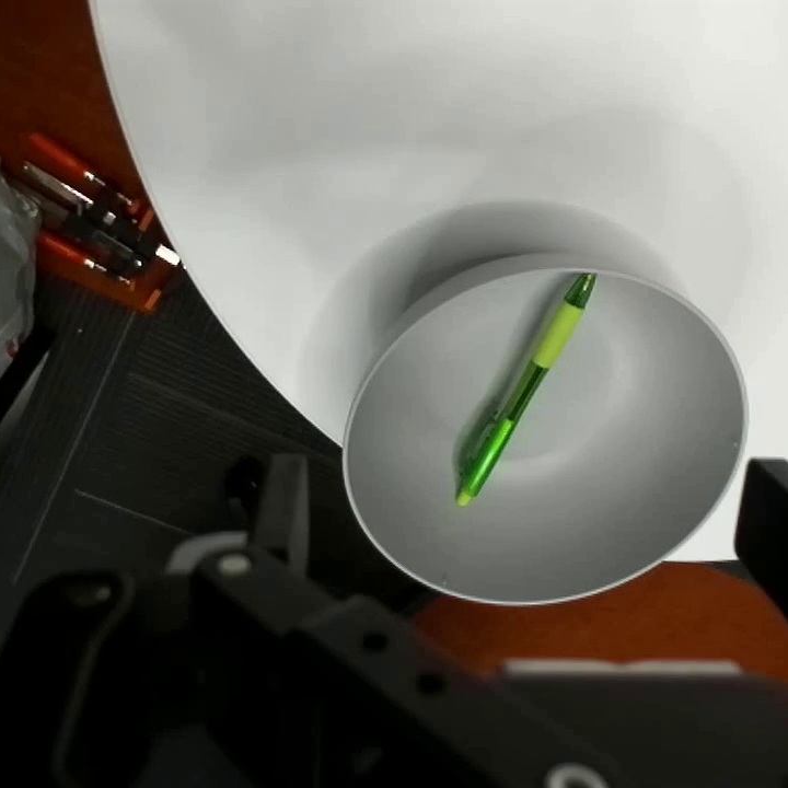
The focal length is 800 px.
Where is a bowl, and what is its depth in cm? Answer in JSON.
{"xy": [623, 452], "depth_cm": 38.0}
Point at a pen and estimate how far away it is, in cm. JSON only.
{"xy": [487, 447], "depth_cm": 37.4}
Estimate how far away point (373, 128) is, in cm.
33.0
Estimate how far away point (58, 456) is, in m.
1.302
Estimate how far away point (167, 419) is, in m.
1.275
